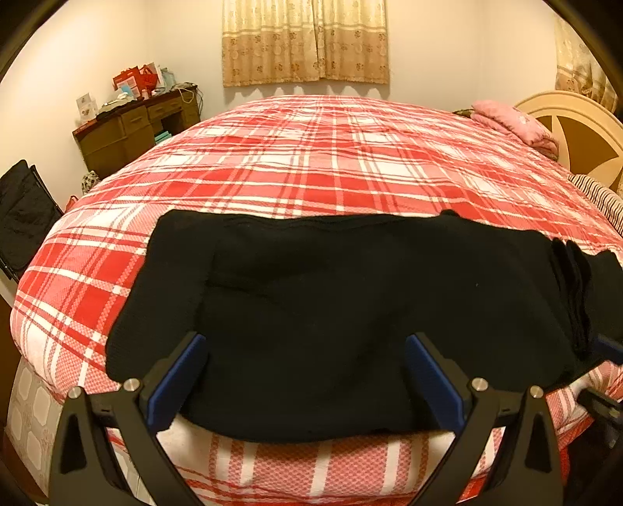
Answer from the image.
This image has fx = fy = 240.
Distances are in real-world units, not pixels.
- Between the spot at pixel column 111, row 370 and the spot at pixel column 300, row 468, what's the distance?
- 11.8cm
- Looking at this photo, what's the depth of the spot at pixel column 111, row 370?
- 9.3cm
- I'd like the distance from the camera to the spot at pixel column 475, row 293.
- 14.3cm
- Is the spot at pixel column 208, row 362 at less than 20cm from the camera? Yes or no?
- yes
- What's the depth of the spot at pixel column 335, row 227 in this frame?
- 17.3cm
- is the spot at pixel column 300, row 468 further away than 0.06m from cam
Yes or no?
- yes
